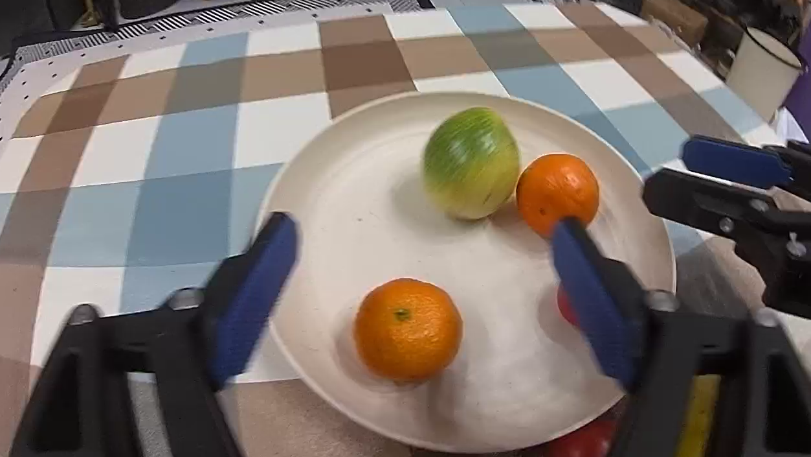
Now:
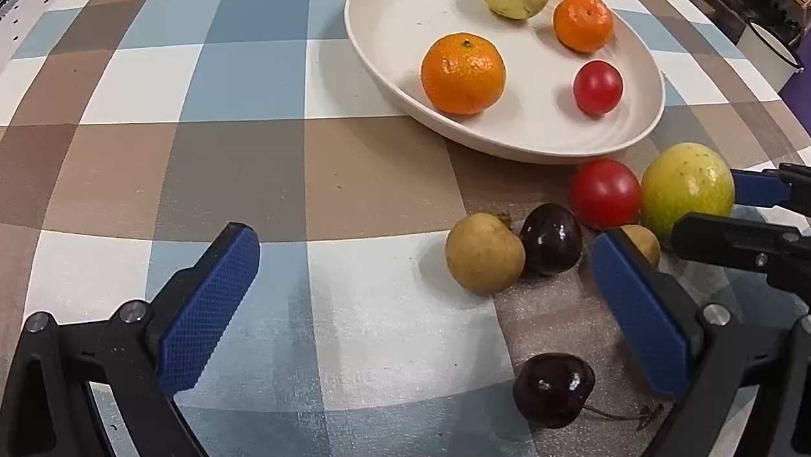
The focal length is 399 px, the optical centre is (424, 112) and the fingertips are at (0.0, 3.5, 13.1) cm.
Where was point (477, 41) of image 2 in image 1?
[419, 295]
